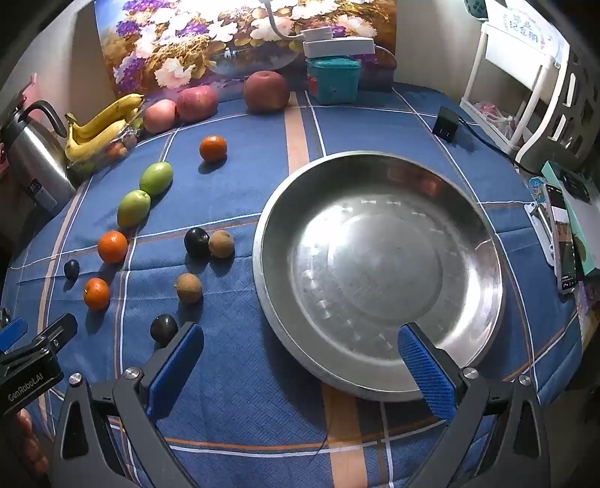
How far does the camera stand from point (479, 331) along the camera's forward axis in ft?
0.465

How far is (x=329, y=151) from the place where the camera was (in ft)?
0.869

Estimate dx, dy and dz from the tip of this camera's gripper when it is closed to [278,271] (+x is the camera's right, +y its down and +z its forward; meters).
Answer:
(-0.018, -0.026, 0.052)

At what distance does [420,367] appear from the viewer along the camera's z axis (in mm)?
78

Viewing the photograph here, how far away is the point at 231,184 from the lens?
9.71 inches

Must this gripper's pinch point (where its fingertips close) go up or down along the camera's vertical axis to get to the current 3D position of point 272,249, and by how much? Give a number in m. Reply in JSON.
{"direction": "up", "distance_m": 0.043}

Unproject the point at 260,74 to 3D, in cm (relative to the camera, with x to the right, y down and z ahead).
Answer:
(-6.0, -28.8, 27.4)

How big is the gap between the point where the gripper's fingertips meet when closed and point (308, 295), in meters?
0.058

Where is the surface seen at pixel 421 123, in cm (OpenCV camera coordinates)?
(21.1, -23.1, 30.5)

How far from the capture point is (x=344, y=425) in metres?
0.137

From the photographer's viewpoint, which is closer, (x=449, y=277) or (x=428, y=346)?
(x=428, y=346)

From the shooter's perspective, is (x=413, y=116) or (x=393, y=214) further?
(x=413, y=116)

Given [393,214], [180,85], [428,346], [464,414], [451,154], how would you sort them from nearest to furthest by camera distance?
[464,414] → [428,346] → [393,214] → [451,154] → [180,85]

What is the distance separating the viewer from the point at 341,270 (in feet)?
0.646

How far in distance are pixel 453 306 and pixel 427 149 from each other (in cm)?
23.1

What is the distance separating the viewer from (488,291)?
15.7 cm

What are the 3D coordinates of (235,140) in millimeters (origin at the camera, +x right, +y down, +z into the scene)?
(-89, -166, 286)

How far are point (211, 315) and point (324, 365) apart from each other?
0.342 ft

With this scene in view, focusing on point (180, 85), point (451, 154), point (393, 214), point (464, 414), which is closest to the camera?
point (464, 414)

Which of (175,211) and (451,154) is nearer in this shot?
(175,211)

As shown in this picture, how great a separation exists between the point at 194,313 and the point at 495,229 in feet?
1.146

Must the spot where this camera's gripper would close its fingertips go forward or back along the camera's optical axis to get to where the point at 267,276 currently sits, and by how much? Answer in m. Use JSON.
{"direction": "forward", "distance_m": 0.038}

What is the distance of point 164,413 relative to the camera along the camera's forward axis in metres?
0.059

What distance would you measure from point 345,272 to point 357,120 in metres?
0.251

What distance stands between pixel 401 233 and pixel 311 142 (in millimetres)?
165

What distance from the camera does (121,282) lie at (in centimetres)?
19.7

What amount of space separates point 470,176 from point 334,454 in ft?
1.203
